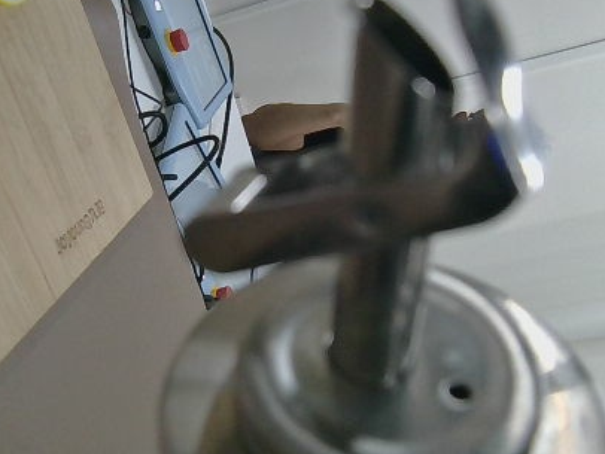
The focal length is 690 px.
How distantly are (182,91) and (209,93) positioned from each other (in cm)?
10.6

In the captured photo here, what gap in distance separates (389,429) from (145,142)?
0.487 meters

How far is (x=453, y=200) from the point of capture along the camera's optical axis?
0.390ft

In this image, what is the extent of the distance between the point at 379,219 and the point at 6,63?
0.328 m

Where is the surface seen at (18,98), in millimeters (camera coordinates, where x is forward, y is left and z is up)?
(387, 162, 73)

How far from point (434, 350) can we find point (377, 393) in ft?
0.057

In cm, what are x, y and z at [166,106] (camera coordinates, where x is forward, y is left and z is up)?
(92.4, 18.4, 16.3)

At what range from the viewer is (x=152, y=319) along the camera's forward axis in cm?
52.9

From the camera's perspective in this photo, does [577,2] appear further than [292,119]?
Yes

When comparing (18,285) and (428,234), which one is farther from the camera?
(18,285)

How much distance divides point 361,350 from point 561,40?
239.9 cm

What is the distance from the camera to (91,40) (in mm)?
491

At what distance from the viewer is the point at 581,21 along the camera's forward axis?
2275 mm

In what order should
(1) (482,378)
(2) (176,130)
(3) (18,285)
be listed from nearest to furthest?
(1) (482,378), (3) (18,285), (2) (176,130)

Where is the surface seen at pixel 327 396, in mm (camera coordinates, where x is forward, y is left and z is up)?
(141, -5, -35)

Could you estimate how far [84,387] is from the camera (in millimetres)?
419

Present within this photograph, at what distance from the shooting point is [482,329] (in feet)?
0.510

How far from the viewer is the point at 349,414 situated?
13.8 centimetres

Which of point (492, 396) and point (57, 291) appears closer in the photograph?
point (492, 396)

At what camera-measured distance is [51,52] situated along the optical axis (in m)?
0.433

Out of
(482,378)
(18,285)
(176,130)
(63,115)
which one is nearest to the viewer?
(482,378)

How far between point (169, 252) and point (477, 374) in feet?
1.520

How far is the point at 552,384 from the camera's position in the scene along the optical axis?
0.151 m
